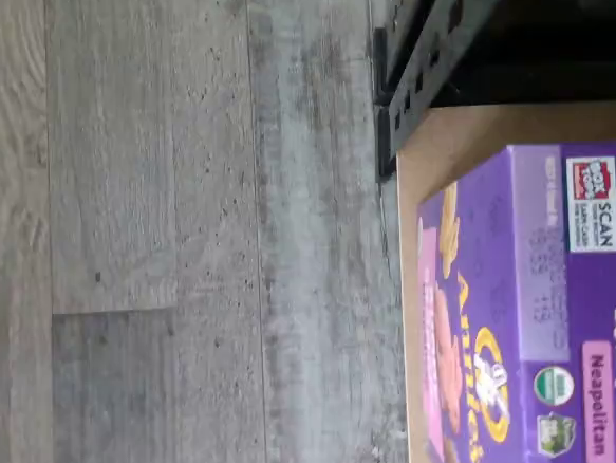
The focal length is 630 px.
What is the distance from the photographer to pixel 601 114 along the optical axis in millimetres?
369

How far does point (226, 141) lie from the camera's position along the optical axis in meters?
0.446

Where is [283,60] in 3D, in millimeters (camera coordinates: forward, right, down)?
(451, -17, -120)

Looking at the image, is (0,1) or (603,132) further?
(0,1)

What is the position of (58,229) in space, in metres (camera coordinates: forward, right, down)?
(0.441, -0.171, -0.001)

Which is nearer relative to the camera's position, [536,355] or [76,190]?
[536,355]

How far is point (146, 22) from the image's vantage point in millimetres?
452

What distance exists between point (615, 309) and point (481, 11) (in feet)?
0.302

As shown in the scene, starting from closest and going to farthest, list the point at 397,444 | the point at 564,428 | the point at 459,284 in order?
1. the point at 564,428
2. the point at 459,284
3. the point at 397,444

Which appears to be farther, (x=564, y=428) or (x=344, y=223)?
(x=344, y=223)

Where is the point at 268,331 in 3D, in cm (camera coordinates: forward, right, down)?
(43.6, -2.7, 6.8)

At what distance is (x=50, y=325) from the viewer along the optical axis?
0.436 m

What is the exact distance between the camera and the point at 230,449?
429 millimetres

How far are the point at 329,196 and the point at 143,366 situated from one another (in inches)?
6.77

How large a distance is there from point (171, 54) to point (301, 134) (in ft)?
0.352

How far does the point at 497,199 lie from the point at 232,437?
1.005 ft

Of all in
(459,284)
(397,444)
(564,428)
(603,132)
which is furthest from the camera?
(397,444)

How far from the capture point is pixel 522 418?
0.167m

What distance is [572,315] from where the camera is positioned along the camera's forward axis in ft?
0.541

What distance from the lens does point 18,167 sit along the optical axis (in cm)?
44.5

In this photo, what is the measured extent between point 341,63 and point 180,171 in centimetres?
13.7

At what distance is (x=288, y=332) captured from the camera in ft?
1.431

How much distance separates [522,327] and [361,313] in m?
0.273
